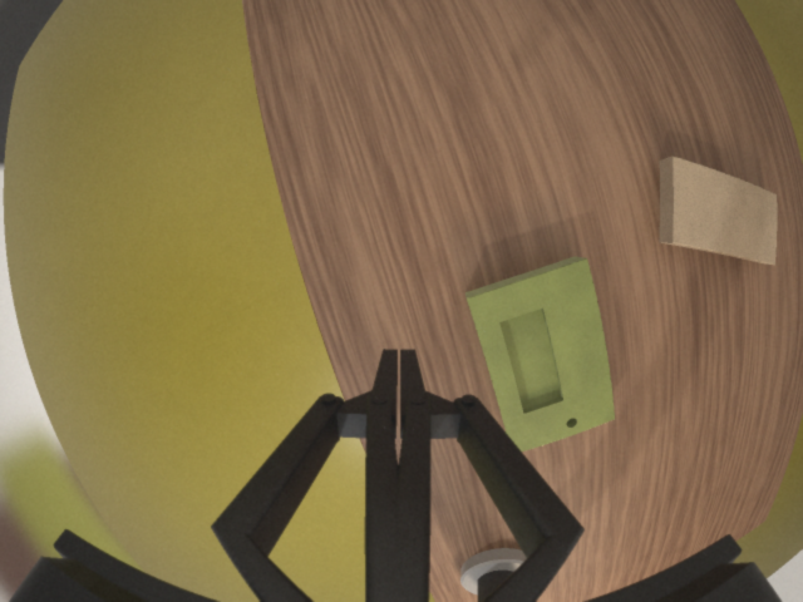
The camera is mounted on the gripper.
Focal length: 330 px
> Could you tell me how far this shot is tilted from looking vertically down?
Approximately 13 deg
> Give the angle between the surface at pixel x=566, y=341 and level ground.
Approximately 0 deg
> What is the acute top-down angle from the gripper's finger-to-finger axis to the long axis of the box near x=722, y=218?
Approximately 2 deg
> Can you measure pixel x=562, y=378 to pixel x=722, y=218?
Approximately 205 millimeters
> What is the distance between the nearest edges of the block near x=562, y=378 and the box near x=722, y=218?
Approximately 83 millimeters
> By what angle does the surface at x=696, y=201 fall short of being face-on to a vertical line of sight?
Approximately 0 deg
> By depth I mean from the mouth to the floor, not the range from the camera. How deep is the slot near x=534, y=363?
Approximately 7 millimeters
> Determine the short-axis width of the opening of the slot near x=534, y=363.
Approximately 34 millimeters
